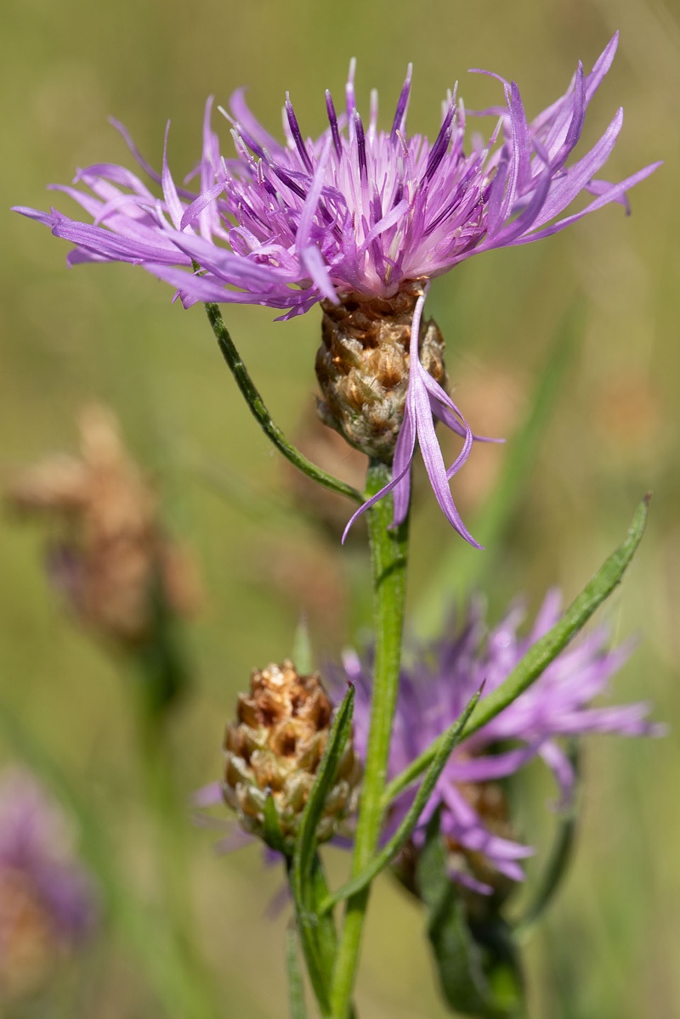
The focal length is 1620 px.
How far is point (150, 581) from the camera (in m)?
0.192
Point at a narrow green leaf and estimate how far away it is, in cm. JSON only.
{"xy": [507, 487], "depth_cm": 16.2}
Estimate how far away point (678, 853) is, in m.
0.203
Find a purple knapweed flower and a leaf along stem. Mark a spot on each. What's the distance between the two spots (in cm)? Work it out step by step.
Purple knapweed flower: at (354, 234), depth ~ 10.5 cm
Leaf along stem: at (540, 648), depth ~ 10.7 cm
Gap in the image plane ~ 3.0 cm
Depth gap = 10.7 - 10.5 = 0.2 cm
Total distance = sqrt(gap in the image plane**2 + depth gap**2) = sqrt(3.0**2 + 0.2**2) = 3.0 cm
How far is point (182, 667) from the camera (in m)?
0.191
